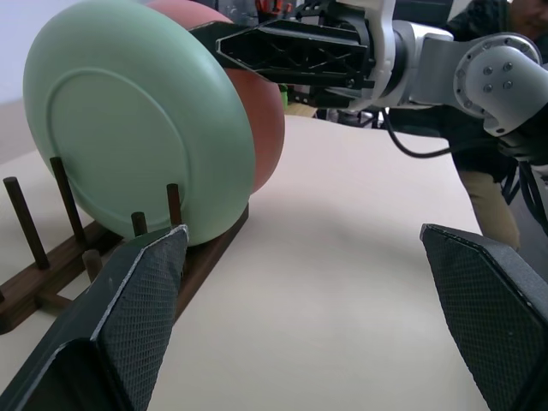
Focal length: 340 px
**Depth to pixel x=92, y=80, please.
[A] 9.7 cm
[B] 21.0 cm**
B

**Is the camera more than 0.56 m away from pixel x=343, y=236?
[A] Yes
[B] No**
B

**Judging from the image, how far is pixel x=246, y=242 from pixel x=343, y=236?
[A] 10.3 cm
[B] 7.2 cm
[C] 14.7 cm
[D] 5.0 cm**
A

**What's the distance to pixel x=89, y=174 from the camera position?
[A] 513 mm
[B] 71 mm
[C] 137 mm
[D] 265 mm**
D

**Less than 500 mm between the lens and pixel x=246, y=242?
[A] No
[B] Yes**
B

